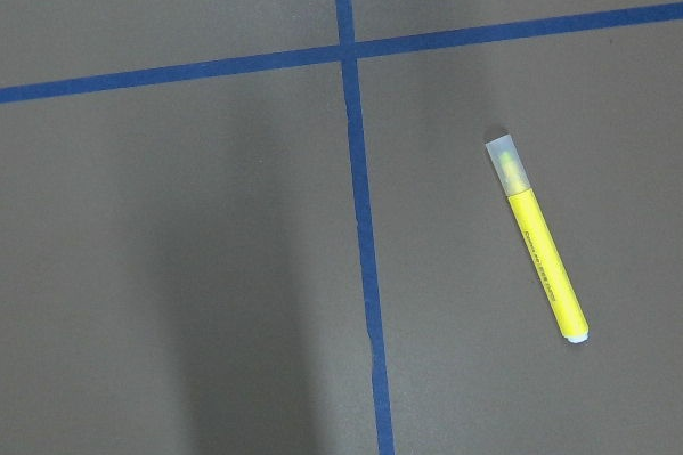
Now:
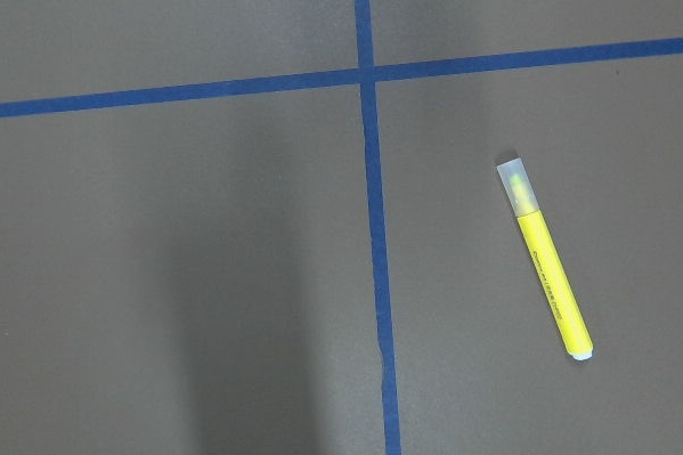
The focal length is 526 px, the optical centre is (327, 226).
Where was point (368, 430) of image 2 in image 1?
[359, 419]
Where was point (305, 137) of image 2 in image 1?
[285, 119]
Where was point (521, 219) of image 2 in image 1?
[512, 198]
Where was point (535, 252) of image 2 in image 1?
[527, 232]
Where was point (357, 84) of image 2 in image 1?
[338, 62]
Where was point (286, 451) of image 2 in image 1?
[276, 442]
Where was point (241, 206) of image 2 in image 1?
[221, 193]
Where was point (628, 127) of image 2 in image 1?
[623, 99]
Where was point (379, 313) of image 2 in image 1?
[367, 299]
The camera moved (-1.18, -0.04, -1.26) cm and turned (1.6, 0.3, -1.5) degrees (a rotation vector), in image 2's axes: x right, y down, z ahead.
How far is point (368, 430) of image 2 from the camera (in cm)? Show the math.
In image 1: (359, 419)
Lens distortion: small
Without the rotation = (359, 419) rotated by (-1.6, -0.3, 1.5) degrees = (351, 437)
Disparity in x = 351 - 368 = -17 px
Pixels from centre = 351 - 327 = 24 px
Depth = (focal length * move right - pixels from centre * move ahead) / disparity = (526 * (-1.18) - 24 * (-1.26)) / (-17) = (-620.68 - (-30.24)) / (-17) = -590.44 / (-17) = 34.7 cm
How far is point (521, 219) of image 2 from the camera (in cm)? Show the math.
In image 1: (512, 198)
Lens distortion: small
Without the rotation = (512, 198) rotated by (-1.6, -0.3, 1.5) degrees = (509, 218)
Disparity in x = 509 - 521 = -12 px
Pixels from centre = 509 - 327 = 182 px
Depth = (focal length * move right - pixels from centre * move ahead) / disparity = (526 * (-1.18) - 182 * (-1.26)) / (-12) = (-620.68 - (-229.32)) / (-12) = -391.36 / (-12) = 32.6 cm
